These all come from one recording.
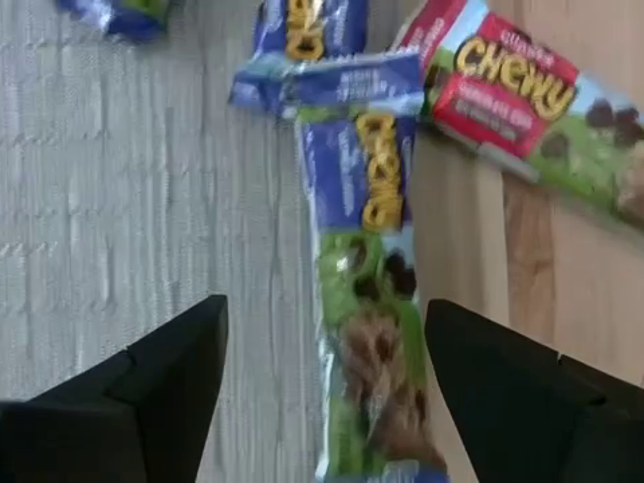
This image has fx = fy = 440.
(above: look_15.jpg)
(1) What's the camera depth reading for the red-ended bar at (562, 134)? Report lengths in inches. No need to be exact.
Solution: 5
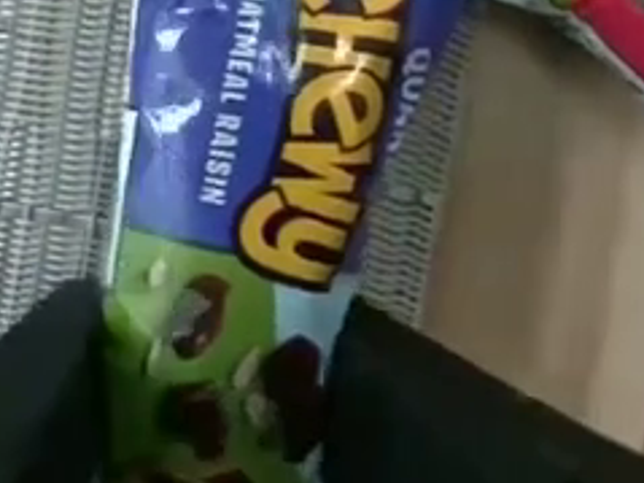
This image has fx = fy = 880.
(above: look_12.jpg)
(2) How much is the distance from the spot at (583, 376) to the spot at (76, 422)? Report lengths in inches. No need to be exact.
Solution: 3
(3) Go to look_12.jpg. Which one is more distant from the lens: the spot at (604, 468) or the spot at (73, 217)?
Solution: spot at (73, 217)
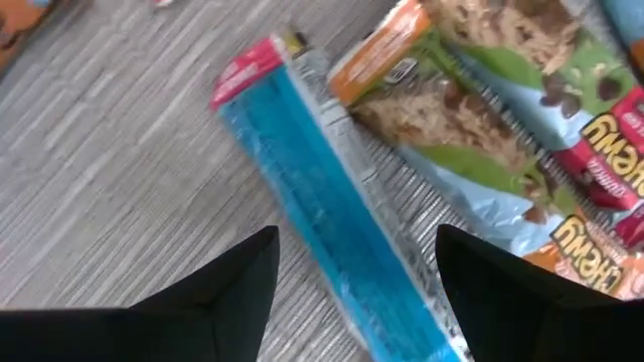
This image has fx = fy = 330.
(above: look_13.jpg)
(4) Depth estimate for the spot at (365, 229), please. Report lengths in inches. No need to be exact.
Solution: 4
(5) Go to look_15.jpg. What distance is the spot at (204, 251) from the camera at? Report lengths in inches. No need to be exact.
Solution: 6
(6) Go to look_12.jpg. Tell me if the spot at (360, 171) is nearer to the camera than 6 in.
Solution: yes
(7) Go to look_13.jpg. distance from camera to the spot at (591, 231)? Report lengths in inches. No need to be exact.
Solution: 4
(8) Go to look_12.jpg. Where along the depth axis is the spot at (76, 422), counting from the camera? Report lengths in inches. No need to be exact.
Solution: 3
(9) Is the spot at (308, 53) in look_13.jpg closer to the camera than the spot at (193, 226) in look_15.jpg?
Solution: yes
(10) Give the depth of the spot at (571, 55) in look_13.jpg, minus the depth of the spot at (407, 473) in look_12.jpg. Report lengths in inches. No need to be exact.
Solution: 1
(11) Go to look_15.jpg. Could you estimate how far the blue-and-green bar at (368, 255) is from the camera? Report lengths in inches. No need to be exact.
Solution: 5
